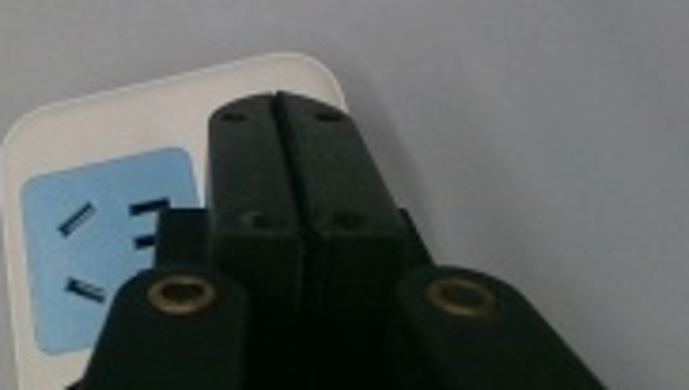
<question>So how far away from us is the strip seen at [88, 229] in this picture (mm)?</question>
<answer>153 mm</answer>
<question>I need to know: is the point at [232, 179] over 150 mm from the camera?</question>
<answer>no</answer>
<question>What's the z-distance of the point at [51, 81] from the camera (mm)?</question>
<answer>191 mm</answer>
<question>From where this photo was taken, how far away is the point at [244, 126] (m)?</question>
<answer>0.093 m</answer>
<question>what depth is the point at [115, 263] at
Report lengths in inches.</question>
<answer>6.0 in</answer>
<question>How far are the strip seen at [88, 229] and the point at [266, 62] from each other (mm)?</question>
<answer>48 mm</answer>
